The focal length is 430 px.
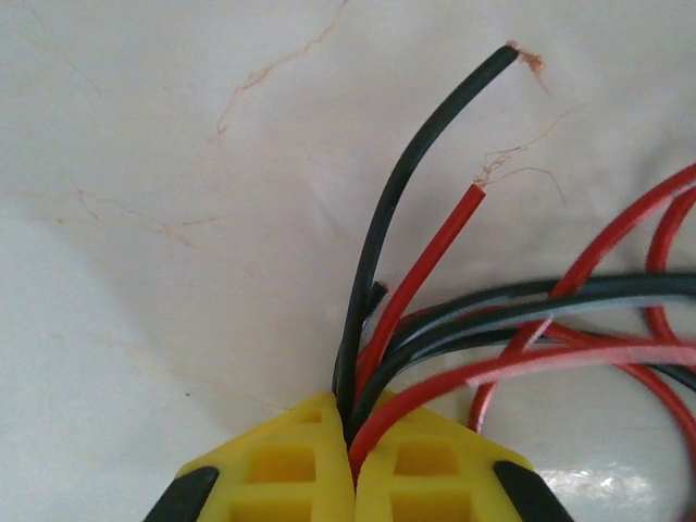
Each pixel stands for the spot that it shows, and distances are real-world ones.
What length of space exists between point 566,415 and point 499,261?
0.037 meters

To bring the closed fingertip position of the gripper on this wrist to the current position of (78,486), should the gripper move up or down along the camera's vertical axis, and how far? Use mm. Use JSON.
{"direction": "down", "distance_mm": 20}

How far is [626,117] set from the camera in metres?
0.085

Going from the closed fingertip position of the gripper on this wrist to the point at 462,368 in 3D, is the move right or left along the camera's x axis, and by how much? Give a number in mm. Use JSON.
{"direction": "right", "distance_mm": 20}

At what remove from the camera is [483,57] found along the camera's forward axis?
3.40 inches

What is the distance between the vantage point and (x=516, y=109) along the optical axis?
8.7 cm

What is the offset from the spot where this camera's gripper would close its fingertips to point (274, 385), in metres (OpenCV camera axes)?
(-0.018, -0.007, 0.003)

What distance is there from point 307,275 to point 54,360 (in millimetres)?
65

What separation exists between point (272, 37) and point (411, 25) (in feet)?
0.095

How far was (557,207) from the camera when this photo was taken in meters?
0.088

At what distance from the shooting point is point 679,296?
81 millimetres

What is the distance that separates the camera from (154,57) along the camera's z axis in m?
0.092

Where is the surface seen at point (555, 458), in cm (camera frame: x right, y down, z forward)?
(4.5, 4.3, 9.3)

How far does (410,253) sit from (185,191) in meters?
0.051

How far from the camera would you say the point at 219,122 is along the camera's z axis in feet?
0.302

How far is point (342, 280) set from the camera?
9.3cm

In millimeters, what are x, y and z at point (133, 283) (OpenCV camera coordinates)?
(-49, 5, 97)

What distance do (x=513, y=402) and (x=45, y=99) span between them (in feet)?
0.406

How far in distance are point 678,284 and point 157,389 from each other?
11.3cm

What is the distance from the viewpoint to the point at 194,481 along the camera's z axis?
60 millimetres

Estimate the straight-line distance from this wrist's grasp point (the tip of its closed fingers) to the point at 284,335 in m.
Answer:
0.024

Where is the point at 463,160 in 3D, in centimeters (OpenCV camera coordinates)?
(2.4, -2.1, 8.9)
